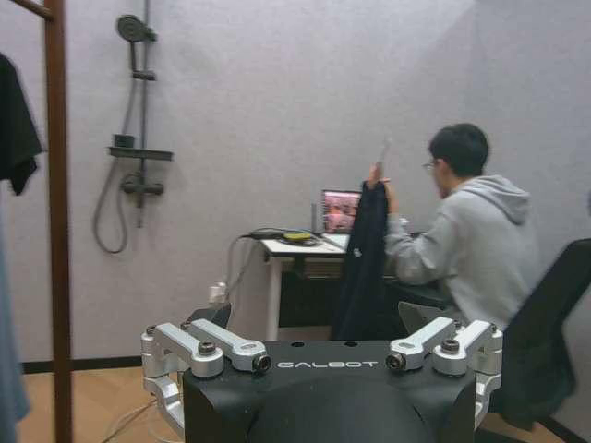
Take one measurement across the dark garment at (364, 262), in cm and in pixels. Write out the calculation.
Physical span ≈ 13.3 cm
Edge pixels: (345, 259), (384, 266)
Span in the image = √((384 - 345)² + (266 - 259)²) = 40 px
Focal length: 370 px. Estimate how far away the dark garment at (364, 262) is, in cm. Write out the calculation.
Distance from the camera = focal length × physical span / span in the image = 370 × 13.3 / 40 = 123.0 cm
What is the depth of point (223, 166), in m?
1.909
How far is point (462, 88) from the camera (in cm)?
221.4
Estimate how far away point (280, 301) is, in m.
1.849
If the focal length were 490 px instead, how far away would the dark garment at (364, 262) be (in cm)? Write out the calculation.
Distance from the camera = focal length × physical span / span in the image = 490 × 13.3 / 40 = 162.9 cm
